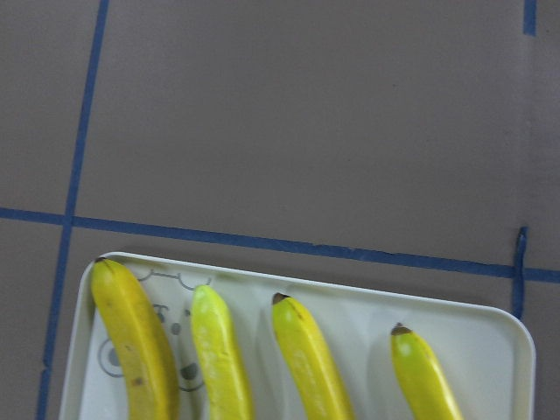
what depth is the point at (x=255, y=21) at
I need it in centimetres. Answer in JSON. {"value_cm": 38.9}
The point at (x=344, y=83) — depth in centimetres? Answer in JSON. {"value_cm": 36.9}
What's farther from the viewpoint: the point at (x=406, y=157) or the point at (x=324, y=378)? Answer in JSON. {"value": "point at (x=406, y=157)"}
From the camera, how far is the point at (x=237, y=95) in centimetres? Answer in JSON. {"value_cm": 38.2}
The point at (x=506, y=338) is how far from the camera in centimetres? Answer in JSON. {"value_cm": 32.2}
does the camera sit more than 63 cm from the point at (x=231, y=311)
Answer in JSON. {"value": false}
